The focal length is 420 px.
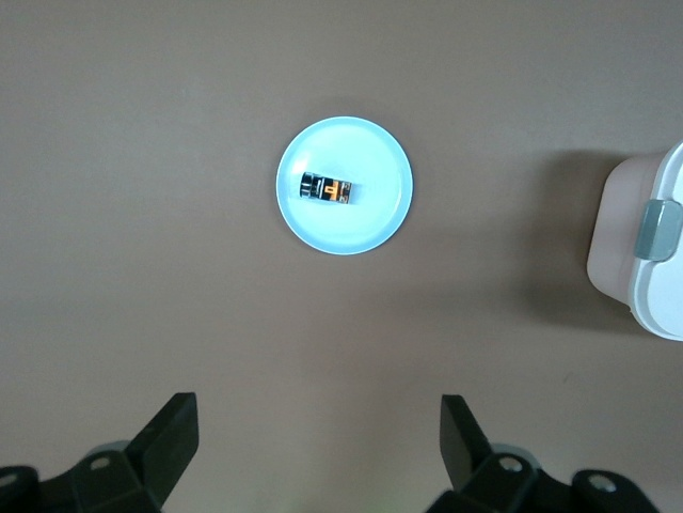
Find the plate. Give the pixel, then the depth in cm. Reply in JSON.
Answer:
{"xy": [375, 224], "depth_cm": 58.6}

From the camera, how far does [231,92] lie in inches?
22.03

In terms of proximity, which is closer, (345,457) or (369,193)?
(369,193)

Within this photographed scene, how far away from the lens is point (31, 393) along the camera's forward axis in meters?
0.633

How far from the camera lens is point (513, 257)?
0.603 meters

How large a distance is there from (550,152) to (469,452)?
56.5 cm

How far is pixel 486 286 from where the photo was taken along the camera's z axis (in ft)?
2.002

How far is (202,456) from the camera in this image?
0.655 metres

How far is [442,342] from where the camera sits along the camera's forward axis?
0.625 meters

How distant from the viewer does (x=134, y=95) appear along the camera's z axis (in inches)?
22.01

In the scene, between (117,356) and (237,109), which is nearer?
(237,109)

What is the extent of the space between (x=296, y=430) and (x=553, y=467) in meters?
0.420

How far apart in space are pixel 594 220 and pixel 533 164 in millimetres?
125

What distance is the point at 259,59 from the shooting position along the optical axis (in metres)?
0.553

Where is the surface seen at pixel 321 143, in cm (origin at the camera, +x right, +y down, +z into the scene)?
(-3.2, -16.0, 56.5)

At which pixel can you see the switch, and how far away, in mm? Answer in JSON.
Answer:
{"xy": [326, 189], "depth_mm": 545}

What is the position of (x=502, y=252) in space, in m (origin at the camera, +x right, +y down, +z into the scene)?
(0.229, -0.012, 0.602)

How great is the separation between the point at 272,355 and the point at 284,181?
0.260 metres
